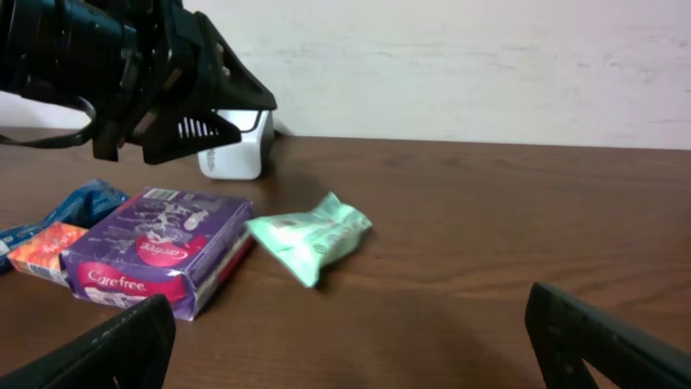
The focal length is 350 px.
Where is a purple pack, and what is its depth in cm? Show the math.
Position in the image: (166, 247)
Opposite edges: (82, 237), (237, 263)
Apparent size = sqrt((237 - 82)^2 + (263 - 237)^2) = 157 px
Actual size ≈ 13.0 cm
Distance = focal length * actual size / apparent size = 350 * 13.0 / 157 = 29.0 cm
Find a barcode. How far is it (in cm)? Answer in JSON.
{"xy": [166, 195], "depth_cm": 34.7}
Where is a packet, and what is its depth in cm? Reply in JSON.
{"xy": [310, 238], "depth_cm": 31.5}
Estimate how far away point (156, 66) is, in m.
0.182
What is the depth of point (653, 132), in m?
0.553
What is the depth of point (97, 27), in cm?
17.1
